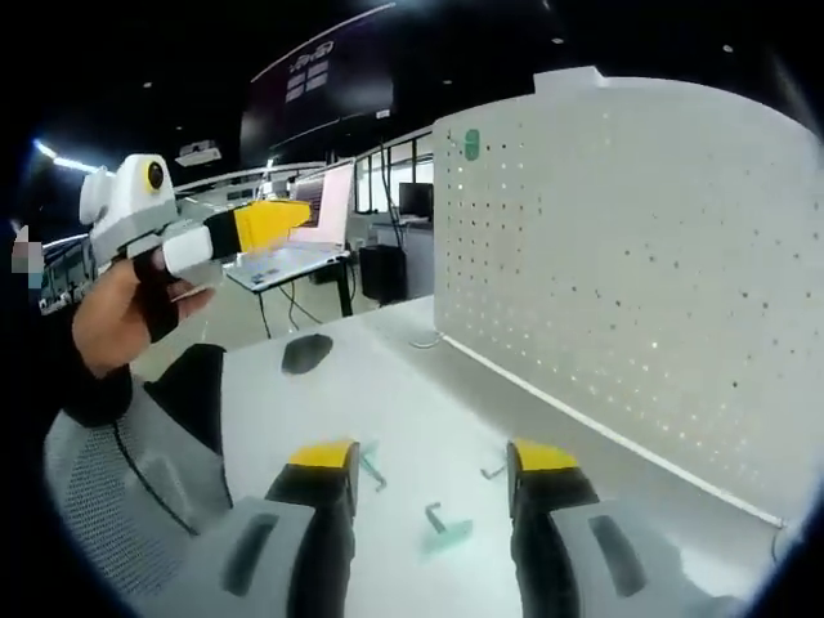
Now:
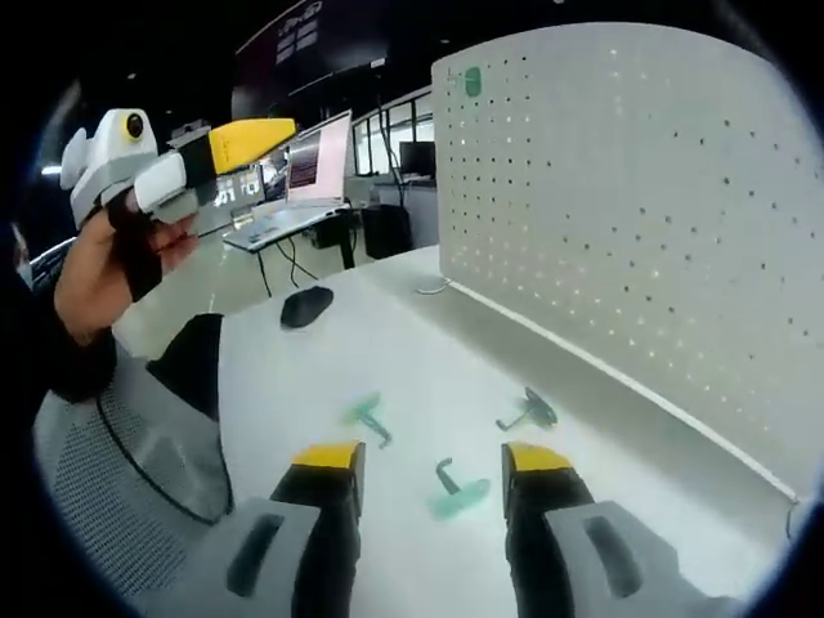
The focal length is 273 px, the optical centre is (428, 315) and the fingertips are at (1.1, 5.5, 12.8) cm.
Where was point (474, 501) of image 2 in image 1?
[458, 540]
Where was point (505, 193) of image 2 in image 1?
[499, 254]
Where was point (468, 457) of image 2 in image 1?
[454, 502]
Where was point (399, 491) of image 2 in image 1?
[392, 528]
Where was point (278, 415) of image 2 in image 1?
[281, 454]
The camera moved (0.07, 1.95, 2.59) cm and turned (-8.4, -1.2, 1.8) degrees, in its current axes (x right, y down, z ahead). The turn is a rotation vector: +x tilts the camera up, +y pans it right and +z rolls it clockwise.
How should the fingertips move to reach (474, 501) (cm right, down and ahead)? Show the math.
In image 1: (458, 540)
Lens distortion: too large to triangulate
Estimated depth ≈ 16.1 cm
Right of the camera ≈ 3.3 cm
Down from the camera ≈ 13.4 cm
From the fingertips = (right, down, depth) − fingertips = (3.3, 13.4, 16.1) − (1.1, 5.5, 12.8) = (2.2, 7.9, 3.3) cm
If I closed now, would that point be between the fingertips? no
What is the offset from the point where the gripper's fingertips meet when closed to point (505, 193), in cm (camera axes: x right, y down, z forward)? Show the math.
In image 1: (499, 254)
Lens distortion: too large to triangulate
Estimated depth ≈ 29.0 cm
Right of the camera ≈ 9.1 cm
Down from the camera ≈ -14.4 cm
From the fingertips = (right, down, depth) − fingertips = (9.1, -14.4, 29.0) − (1.1, 5.5, 12.8) = (8.0, -19.9, 16.2) cm
If I closed now, would that point be between the fingertips? no
